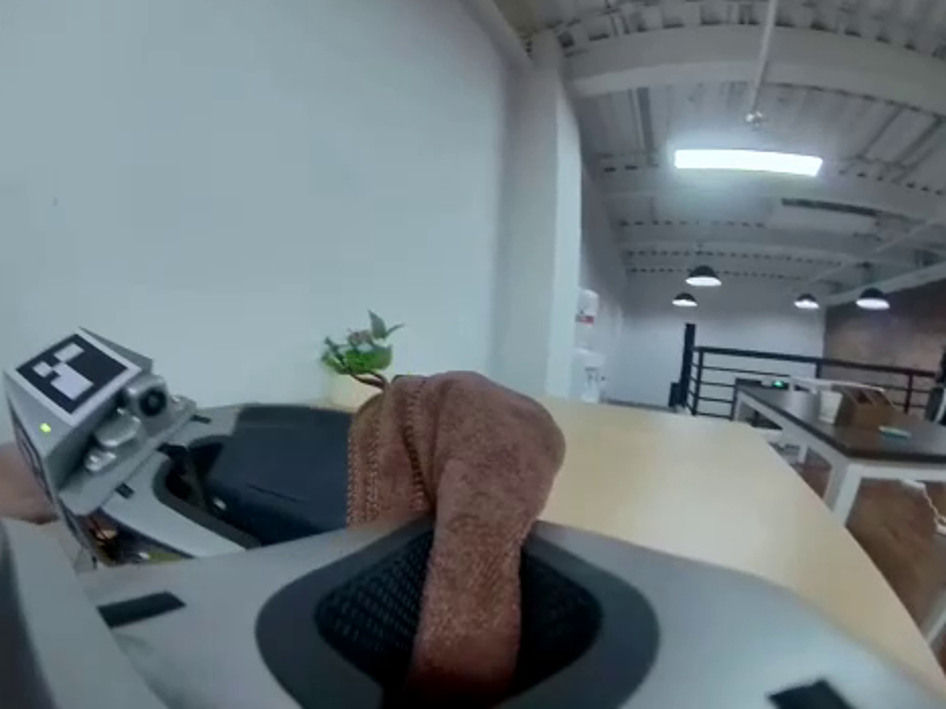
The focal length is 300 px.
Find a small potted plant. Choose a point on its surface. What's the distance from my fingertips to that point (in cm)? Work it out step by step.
Where the fingertips would meet: pixel (450, 499), depth ≈ 10.7 cm
Small potted plant: pixel (361, 357), depth ≈ 68.2 cm
Ahead = object depth − fingertip depth = 68.2 − 10.7 = 57.5 cm
Right of the fingertips ≈ -24.1 cm
Down from the fingertips ≈ -4.9 cm
Distance = √(ahead² + right² + down²) = √(57.5² + (-24.1)² + (-4.9)²) = 62.5 cm
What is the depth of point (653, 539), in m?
0.258
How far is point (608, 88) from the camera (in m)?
1.524
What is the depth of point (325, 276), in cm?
73.8
